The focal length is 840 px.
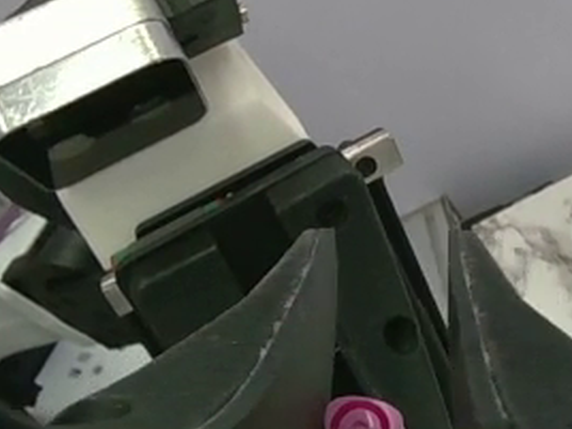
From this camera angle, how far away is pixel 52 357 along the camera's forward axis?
540 millimetres

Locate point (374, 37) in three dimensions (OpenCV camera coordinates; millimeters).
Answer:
(67, -134, 624)

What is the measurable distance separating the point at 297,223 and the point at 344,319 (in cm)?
2.5

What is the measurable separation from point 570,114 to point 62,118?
22.88 inches

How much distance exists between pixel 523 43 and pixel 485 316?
22.56 inches

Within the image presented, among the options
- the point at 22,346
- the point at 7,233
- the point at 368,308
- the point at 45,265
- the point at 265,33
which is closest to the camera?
the point at 368,308

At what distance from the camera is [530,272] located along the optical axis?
0.635 meters

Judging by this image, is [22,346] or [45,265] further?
[22,346]

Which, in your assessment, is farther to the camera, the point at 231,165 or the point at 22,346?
the point at 22,346

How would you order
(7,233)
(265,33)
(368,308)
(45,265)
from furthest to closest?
(265,33) → (7,233) → (45,265) → (368,308)

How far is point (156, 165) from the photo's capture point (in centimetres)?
20.8

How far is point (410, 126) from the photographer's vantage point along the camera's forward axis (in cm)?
68.6

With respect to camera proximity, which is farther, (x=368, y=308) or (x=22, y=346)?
(x=22, y=346)

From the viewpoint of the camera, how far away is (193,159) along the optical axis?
210mm

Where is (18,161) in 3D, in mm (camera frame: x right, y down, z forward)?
(-54, -11, 184)

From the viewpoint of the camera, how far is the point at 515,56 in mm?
638

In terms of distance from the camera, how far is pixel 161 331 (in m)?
0.196

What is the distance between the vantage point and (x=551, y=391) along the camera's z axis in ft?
0.253

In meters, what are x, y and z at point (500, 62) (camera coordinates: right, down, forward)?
(0.169, -0.120, 0.641)

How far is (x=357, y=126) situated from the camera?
2.237 ft

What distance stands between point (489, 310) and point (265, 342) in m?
0.027

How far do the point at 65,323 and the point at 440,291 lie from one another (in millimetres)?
379

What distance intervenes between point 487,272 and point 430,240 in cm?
60.9
